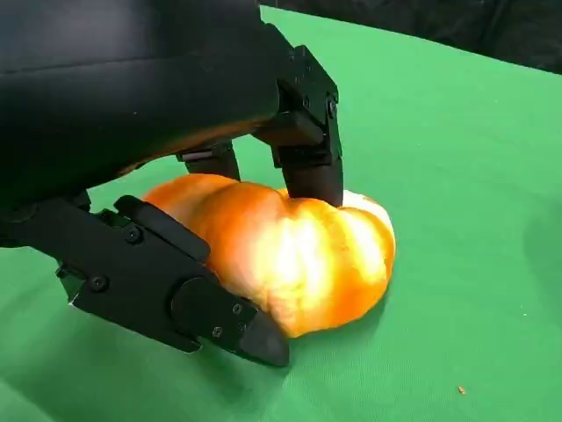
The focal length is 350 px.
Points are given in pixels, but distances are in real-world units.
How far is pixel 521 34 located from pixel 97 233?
987 millimetres

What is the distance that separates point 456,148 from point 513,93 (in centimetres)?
14.6

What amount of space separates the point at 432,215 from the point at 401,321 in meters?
0.077

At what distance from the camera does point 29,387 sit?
0.411 ft

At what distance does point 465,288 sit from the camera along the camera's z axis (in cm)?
16.4

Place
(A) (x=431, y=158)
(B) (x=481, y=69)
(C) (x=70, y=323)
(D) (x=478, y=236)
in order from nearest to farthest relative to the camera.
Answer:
(C) (x=70, y=323)
(D) (x=478, y=236)
(A) (x=431, y=158)
(B) (x=481, y=69)

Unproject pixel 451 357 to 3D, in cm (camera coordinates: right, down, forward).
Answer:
(6.7, 5.9, 13.9)

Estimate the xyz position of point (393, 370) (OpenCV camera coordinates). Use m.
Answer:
(0.042, 0.062, 0.134)

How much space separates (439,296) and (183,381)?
4.59 inches

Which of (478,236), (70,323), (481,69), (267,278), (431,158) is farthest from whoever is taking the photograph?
(481,69)

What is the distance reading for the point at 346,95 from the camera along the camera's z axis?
32.0cm

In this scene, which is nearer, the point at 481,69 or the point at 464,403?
the point at 464,403

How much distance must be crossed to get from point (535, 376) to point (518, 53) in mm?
911

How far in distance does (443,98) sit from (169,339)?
0.329m

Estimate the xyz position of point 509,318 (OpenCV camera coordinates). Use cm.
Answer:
(10.0, 4.8, 15.3)

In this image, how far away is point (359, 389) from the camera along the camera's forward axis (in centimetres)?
12.9

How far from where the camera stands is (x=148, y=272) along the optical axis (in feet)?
0.272

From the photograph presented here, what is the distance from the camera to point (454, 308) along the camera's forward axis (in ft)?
0.512

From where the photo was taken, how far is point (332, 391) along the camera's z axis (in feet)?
0.420

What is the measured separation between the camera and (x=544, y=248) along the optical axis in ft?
0.610

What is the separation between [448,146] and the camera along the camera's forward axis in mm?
260

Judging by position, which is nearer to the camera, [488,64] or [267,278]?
[267,278]
